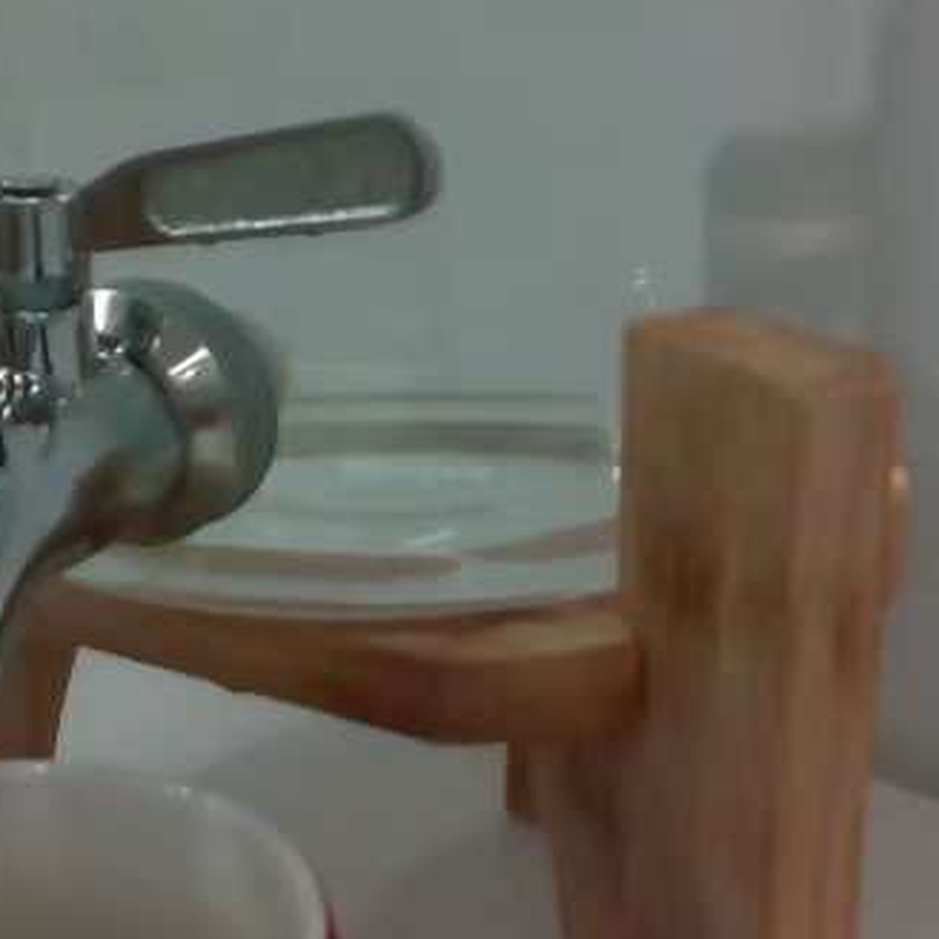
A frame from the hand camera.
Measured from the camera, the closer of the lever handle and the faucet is the lever handle.
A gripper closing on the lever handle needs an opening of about one centimetre.
